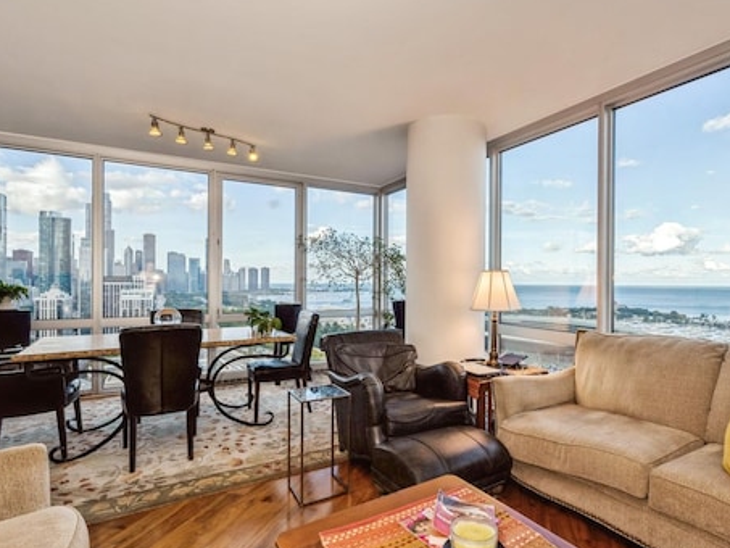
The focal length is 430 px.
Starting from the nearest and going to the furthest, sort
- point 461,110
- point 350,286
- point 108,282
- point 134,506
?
point 134,506
point 461,110
point 108,282
point 350,286

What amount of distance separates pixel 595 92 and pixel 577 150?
520mm

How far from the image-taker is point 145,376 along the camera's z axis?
2.99 metres

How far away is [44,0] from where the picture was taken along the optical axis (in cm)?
254

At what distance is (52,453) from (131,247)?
2.52 metres

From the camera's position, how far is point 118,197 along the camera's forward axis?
5.20 meters

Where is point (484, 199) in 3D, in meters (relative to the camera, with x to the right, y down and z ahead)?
(1.12, -0.69, 3.87)

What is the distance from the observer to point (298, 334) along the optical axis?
162 inches

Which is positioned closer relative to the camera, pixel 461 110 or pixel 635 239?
pixel 635 239

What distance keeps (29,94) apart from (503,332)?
14.4 ft

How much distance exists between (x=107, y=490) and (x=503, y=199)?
3.92m

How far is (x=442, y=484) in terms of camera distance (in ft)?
5.40

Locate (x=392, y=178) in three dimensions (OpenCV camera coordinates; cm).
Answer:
(42, -130, 594)

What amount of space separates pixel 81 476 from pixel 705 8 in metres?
4.59

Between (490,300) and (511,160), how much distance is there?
1824 mm

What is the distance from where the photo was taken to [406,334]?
154 inches

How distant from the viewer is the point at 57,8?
2.60 meters

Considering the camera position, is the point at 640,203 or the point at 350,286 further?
the point at 350,286

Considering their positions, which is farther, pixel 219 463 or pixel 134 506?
pixel 219 463

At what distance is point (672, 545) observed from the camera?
1.59 meters

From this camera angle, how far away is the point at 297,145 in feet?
15.5

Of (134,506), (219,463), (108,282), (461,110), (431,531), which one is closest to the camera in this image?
(431,531)

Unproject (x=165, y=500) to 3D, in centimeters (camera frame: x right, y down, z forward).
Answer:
(-112, 130, 257)
